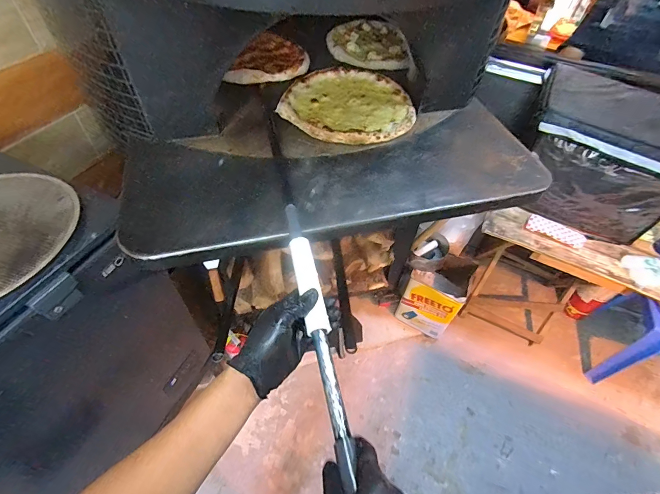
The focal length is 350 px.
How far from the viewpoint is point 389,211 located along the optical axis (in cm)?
63.5

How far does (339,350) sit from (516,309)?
101.7 centimetres

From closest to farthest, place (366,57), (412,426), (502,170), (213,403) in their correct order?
(213,403) → (502,170) → (366,57) → (412,426)

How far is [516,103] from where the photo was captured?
1368 mm

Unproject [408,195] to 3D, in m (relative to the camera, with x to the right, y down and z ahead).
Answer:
(0.148, -0.096, 0.661)

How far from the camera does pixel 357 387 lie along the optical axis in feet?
5.21

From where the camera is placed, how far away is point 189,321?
3.754 ft

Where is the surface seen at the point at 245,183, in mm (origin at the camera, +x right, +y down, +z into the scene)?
(-157, -118, 653)

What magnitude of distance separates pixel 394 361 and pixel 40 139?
1.61 meters

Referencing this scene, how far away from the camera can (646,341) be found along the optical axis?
137.8 centimetres

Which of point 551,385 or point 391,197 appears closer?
point 391,197

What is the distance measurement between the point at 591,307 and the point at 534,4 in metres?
1.85

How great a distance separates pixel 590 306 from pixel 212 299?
1750 mm

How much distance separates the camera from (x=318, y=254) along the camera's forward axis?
112.9cm

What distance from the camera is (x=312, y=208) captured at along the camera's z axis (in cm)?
62.3

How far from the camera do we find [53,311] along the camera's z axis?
0.68 m

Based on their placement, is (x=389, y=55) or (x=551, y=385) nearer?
(x=389, y=55)

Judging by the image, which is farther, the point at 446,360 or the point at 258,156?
the point at 446,360

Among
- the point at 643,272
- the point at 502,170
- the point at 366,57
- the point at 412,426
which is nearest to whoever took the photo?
the point at 502,170

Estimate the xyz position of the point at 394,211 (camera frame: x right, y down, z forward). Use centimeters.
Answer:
(11.6, -6.5, 63.8)

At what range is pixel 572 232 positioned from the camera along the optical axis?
4.104 ft

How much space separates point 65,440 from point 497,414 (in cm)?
158.8

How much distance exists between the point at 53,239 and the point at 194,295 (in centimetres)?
47.0
